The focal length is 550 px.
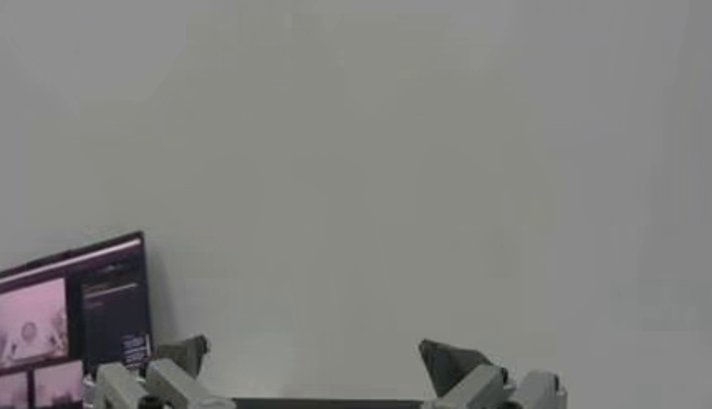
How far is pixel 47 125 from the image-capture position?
912mm

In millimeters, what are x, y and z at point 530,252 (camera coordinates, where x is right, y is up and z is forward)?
(210, -59, 690)

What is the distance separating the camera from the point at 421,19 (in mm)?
758

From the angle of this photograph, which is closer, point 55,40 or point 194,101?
point 194,101

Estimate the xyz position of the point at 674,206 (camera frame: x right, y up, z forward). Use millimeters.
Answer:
(357, -2, 656)

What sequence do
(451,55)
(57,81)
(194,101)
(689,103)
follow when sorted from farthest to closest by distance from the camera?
(57,81) > (194,101) > (451,55) > (689,103)

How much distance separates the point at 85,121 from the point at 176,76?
191 mm

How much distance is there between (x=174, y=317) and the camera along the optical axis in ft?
2.662

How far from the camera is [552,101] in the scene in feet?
2.304

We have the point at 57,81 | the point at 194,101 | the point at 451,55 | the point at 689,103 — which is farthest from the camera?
the point at 57,81

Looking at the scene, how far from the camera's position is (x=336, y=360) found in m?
0.737

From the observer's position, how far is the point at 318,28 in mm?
797

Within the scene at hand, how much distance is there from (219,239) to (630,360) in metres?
0.551

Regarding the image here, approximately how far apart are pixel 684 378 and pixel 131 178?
0.794 m

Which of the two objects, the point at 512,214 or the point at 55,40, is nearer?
the point at 512,214

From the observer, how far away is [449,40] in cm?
74.4

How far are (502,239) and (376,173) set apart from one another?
183 millimetres

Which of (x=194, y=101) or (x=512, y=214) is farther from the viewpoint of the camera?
(x=194, y=101)

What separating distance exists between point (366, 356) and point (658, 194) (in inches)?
15.68

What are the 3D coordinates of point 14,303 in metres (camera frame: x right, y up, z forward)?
(-0.587, -0.170, 0.869)

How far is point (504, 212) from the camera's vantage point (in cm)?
70.3

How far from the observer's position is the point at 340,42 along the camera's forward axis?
0.785 metres

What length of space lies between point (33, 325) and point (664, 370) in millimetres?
902
